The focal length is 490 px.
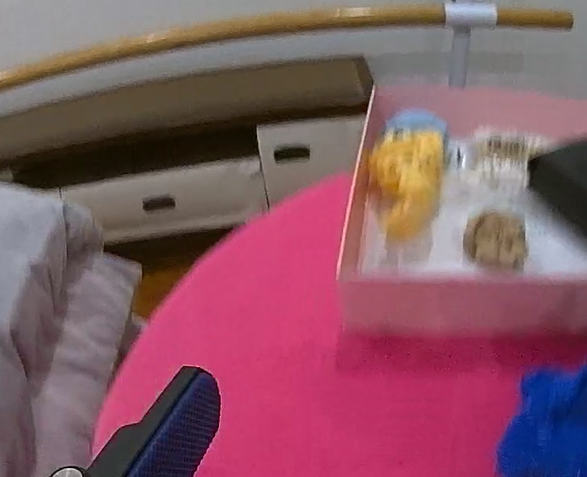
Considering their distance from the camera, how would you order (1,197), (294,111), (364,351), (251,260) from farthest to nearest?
(294,111) > (1,197) > (251,260) > (364,351)

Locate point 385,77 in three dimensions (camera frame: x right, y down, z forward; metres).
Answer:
(0.225, -0.419, 1.241)

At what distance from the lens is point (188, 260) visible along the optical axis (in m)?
1.279

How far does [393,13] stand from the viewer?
0.897 metres

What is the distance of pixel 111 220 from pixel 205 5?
1.801 ft

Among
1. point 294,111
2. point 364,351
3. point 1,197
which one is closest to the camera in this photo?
point 364,351

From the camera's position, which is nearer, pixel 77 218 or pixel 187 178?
pixel 77 218

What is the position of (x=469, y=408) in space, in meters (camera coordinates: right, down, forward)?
(0.084, 0.086, 0.228)

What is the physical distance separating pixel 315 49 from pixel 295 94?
18.8 centimetres

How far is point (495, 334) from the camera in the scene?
0.255 meters

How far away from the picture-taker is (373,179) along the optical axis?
345 millimetres

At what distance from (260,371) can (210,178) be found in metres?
0.892

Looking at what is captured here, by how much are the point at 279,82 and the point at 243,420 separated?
1.004 m

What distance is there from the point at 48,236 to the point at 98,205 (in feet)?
2.422

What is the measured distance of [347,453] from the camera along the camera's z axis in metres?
0.223

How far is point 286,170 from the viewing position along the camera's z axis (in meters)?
1.121

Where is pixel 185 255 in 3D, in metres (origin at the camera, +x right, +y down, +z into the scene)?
(-0.285, 0.043, 1.288)

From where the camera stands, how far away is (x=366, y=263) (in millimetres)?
307

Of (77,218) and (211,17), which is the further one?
(211,17)

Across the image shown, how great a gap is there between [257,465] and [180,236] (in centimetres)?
111.7

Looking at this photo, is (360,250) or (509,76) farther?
(509,76)

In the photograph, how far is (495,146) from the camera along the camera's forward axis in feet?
1.149

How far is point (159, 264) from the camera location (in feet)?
4.184
